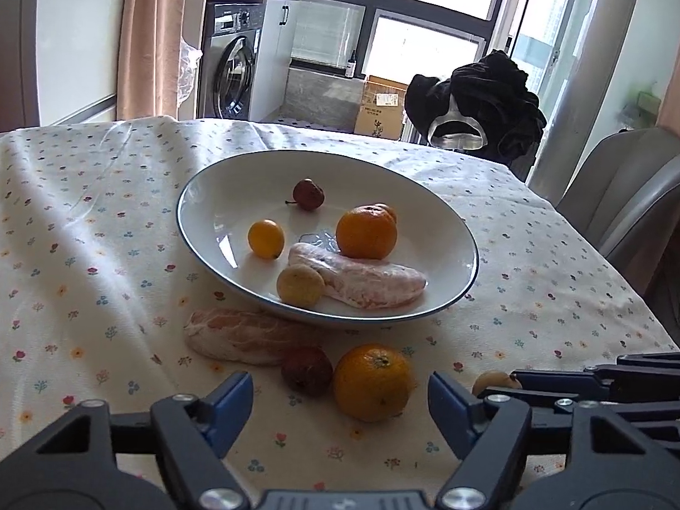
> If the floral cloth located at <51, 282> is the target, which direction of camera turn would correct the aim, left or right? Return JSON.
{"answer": "left"}
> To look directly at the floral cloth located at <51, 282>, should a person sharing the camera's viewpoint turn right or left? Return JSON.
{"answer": "left"}
